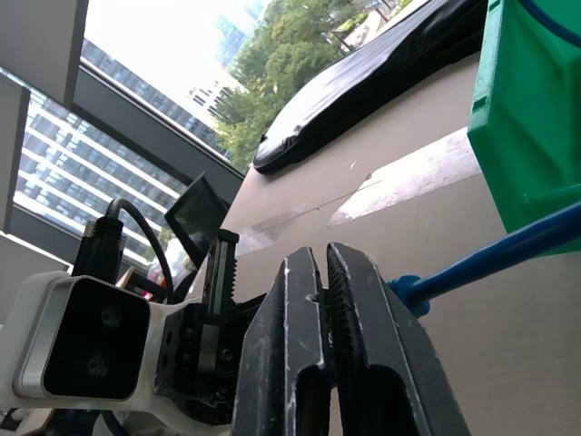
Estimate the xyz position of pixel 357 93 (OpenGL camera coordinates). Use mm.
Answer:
(95, 166, -471)

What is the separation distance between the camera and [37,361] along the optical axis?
126mm

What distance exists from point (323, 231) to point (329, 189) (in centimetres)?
6.6

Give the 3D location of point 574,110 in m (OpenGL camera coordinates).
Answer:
(0.174, 0.066, -0.213)

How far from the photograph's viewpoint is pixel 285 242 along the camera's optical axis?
0.439 m

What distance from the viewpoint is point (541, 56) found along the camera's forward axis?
20.7cm

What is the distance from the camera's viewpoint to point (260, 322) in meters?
0.071

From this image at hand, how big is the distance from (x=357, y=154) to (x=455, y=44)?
0.149 metres

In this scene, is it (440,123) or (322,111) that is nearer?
(440,123)

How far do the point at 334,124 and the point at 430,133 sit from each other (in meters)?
0.202

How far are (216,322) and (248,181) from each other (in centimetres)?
59.0

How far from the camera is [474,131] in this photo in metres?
0.162

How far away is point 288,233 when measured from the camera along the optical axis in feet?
1.468

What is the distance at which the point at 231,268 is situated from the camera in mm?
190

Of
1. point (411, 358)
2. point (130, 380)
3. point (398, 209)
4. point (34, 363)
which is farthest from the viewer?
point (398, 209)

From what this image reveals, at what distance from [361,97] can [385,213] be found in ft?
0.713

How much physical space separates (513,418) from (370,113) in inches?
15.16

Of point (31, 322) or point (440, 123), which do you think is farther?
point (440, 123)

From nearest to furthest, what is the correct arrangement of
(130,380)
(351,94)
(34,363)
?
(34,363)
(130,380)
(351,94)

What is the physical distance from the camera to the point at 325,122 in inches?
20.36

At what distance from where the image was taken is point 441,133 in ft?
1.018

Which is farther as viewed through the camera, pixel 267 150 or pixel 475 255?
pixel 267 150

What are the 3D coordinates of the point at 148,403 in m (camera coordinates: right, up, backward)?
(-0.063, -0.085, -0.165)
